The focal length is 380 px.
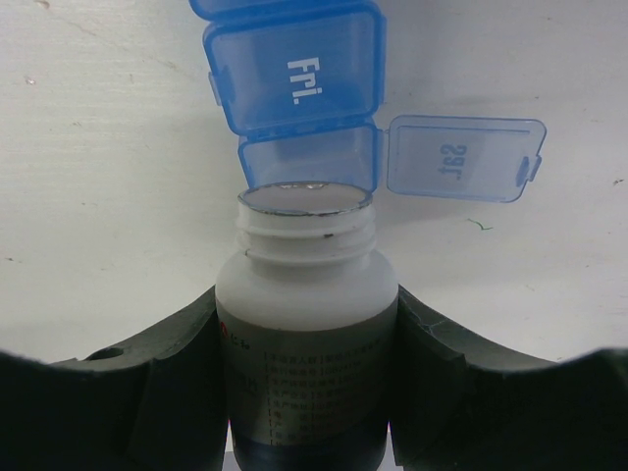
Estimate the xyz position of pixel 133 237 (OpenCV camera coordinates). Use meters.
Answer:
(-0.073, 0.001, 0.154)

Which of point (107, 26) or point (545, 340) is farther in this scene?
point (545, 340)

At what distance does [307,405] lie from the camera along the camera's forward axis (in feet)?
0.293

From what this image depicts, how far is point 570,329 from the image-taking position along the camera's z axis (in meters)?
0.282

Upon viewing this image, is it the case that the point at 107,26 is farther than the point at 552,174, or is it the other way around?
the point at 552,174

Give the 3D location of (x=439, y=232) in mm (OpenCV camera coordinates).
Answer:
(57, -2, 174)

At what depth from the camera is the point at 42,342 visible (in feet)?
0.676

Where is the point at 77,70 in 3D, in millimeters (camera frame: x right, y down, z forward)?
(-64, -45, 102)

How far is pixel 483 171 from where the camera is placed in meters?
0.105

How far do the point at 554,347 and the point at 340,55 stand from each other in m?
0.322

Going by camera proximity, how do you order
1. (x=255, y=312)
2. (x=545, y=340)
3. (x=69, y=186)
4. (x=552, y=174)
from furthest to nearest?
(x=545, y=340), (x=552, y=174), (x=69, y=186), (x=255, y=312)

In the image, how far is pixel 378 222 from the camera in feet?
0.539

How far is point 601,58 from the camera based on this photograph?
0.387 ft

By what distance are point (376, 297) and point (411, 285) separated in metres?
0.122

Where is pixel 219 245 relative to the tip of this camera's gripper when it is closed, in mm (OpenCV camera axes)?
(-39, -13, 14)

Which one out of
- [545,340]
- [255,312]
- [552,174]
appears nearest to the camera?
[255,312]

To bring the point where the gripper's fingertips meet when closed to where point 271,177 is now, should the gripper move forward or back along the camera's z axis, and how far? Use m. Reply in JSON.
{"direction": "back", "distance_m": 0.039}

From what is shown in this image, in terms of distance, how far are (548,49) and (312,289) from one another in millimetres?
102

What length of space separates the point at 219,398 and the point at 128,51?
0.315ft

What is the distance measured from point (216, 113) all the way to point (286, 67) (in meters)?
0.039

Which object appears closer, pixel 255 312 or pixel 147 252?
pixel 255 312

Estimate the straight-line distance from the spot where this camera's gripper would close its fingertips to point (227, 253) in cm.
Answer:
4.2

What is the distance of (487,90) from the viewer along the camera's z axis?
0.401 ft

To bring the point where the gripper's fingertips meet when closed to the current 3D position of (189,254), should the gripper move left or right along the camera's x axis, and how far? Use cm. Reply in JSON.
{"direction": "left", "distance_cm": 5.2}

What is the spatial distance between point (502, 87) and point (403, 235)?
0.072 m

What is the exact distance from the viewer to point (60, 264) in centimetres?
16.0

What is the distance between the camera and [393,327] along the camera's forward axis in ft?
0.343
